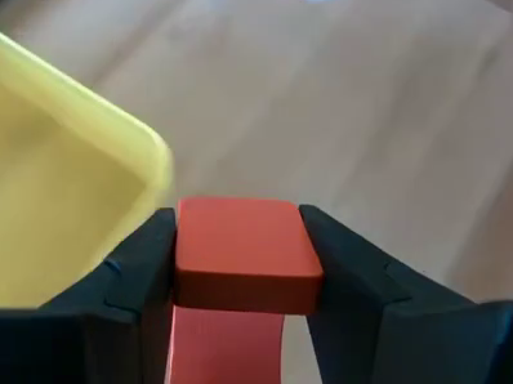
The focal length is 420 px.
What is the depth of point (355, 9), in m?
0.280
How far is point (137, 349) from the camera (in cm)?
5.9
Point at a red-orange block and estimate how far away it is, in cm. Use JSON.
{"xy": [249, 268], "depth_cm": 8.0}
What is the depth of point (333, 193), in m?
0.237
